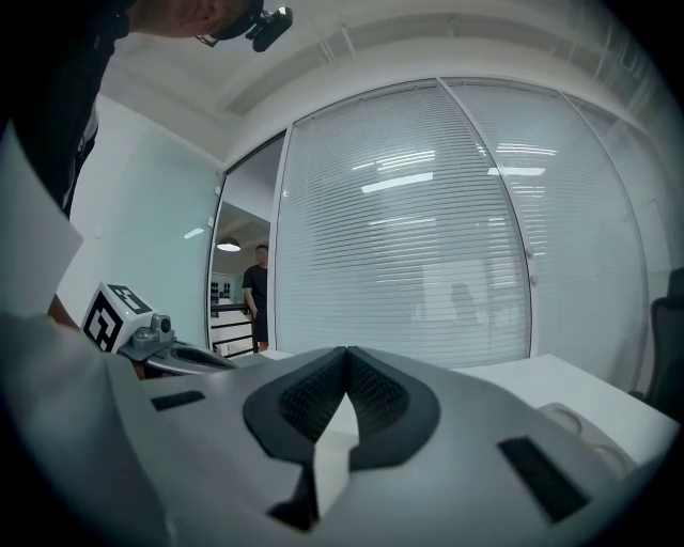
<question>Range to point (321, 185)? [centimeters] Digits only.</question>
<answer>75.7</answer>
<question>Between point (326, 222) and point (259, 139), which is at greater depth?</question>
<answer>point (259, 139)</answer>
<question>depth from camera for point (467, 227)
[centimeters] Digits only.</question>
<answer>49.3</answer>
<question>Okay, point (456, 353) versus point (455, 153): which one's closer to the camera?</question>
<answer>point (456, 353)</answer>
